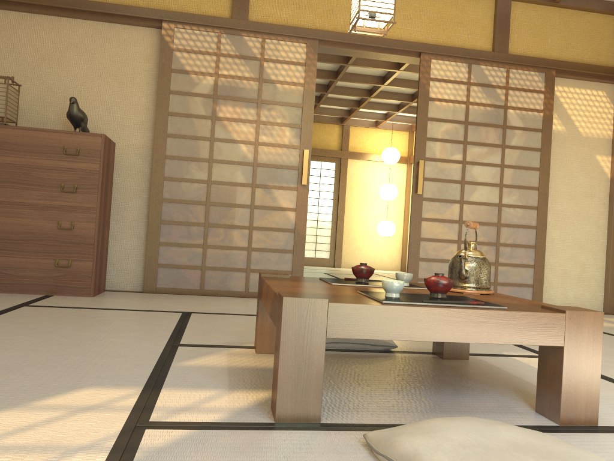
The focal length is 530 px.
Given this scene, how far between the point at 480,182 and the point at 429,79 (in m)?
1.04

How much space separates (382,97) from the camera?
870 cm

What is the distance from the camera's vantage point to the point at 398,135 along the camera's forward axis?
1100 centimetres

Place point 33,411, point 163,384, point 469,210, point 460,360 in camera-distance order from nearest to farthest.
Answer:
point 33,411 < point 163,384 < point 460,360 < point 469,210

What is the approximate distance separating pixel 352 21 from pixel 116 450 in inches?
110

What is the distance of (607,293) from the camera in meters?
5.11

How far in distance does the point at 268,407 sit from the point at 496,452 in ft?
2.30

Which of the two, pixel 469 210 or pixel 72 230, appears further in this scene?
pixel 469 210

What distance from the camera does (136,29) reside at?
14.7ft

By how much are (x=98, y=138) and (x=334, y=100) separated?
602cm

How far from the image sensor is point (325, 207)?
424 inches

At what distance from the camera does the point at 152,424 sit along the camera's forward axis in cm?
141

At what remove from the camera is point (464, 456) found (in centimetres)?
112

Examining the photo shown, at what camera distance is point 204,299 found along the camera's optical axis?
13.6ft

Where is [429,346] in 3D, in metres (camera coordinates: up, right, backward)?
(-0.61, 0.64, -2.79)

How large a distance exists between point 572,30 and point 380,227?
221 inches

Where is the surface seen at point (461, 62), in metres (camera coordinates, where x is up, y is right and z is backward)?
(1.53, 1.41, -4.82)

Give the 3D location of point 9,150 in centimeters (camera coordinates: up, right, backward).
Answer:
(57, -211, -377)

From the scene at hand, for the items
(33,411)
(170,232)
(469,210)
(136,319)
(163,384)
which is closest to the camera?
(33,411)

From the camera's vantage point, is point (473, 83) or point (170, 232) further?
point (473, 83)

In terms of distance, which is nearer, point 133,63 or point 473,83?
point 133,63

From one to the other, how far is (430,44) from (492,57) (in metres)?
0.61

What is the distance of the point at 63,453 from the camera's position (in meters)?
1.19
